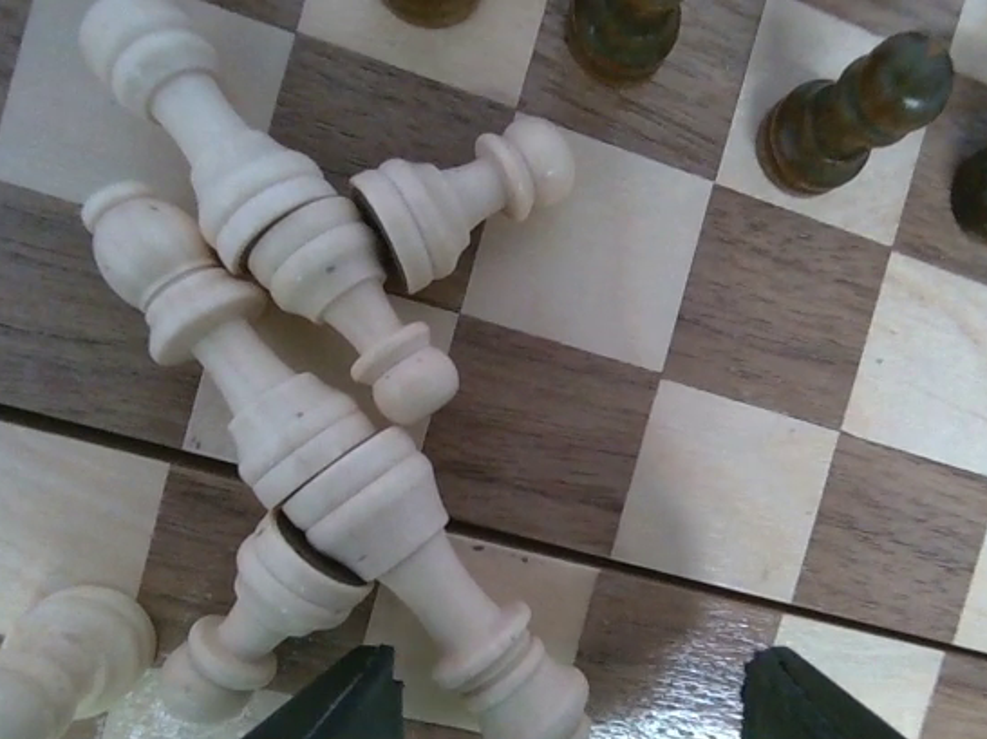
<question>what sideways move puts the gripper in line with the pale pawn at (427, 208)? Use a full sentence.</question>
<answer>Taken left-right from the claw, the pale pawn at (427, 208) is located 1.8 cm left.</answer>
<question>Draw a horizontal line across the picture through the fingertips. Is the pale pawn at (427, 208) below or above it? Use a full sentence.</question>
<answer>The pale pawn at (427, 208) appears above the fingertips in the picture.</answer>
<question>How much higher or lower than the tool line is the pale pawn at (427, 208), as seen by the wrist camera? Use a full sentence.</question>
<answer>Measured in the wrist cam image, the pale pawn at (427, 208)'s vertical distance from the end effector's aim line is 6.1 cm up.</answer>
